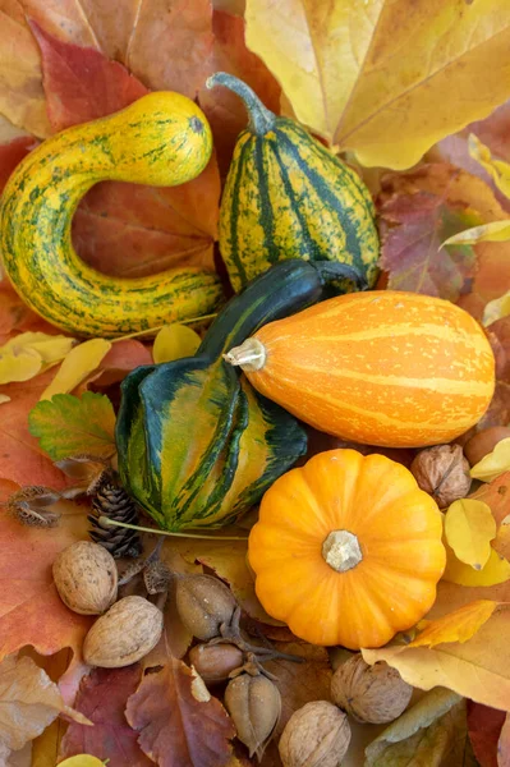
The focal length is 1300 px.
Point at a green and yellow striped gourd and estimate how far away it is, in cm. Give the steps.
Position in the image: (289, 200)
Endpoints: (207, 82), (368, 284)
Size in pixels = √((368 - 207)² + (284 - 82)²) = 258 px
Real size ≈ 12.9 cm
Depth = focal length · real size / size in pixels = 1300 · 12.9 / 258 = 65.0 cm
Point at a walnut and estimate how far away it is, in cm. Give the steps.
Position in the image: (370, 690)
Endpoints: (332, 678), (407, 705)
Size in pixels = √((407 - 332)² + (705 - 678)²) = 80 px
Real size ≈ 3.5 cm
Depth = focal length · real size / size in pixels = 1300 · 3.5 / 80 = 56.9 cm
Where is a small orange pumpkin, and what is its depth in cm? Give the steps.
Position in the image: (348, 550)
Endpoints: (345, 644), (350, 450)
Size in pixels = √((350 - 345)² + (644 - 450)²) = 194 px
Real size ≈ 9.0 cm
Depth = focal length · real size / size in pixels = 1300 · 9.0 / 194 = 60.3 cm
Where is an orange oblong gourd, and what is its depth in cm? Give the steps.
Position in the image: (376, 367)
Endpoints: (225, 357), (494, 377)
Size in pixels = √((494 - 225)² + (377 - 357)²) = 270 px
Real size ≈ 12.6 cm
Depth = focal length · real size / size in pixels = 1300 · 12.6 / 270 = 60.7 cm
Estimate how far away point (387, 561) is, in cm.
59.3
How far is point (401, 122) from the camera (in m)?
0.657
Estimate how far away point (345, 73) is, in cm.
65.9
